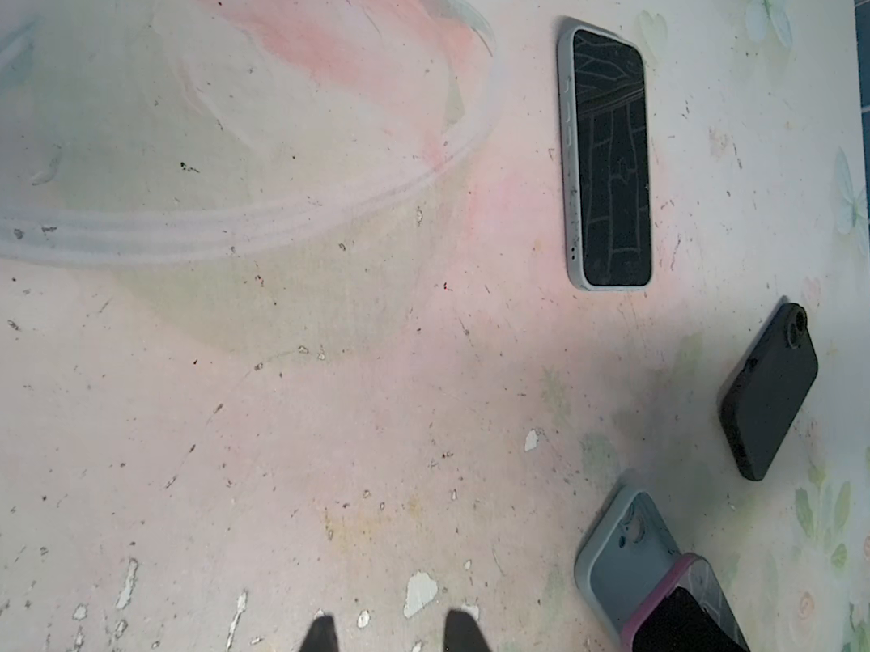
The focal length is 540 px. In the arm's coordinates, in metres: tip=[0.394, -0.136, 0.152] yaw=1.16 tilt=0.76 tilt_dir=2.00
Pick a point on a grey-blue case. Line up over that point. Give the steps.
Grey-blue case: at (621, 550)
Spot straight below the gripper: (186, 488)
Error right in the image ≈ 0.267 m
Error up in the image ≈ -0.066 m
Image right, in the arm's axes = (cos(yaw), sin(yaw)) = (cos(1.16), sin(1.16)) = (0.399, 0.917)
Image up, in the arm's axes = (-sin(yaw), cos(yaw)) = (-0.917, 0.399)
Move = error right × image right + error up × image up = 0.267 × (0.399, 0.917) + (-0.066) × (-0.917, 0.399) = (0.167, 0.219) m
New position = tip + move = (0.394, -0.136) + (0.167, 0.219) = (0.561, 0.083) m
Distance to move = √(0.167² + 0.219²) = 0.275 m
Lined up to begin with (within 0.02 m)? 0.275 ≥ 0.02, so no
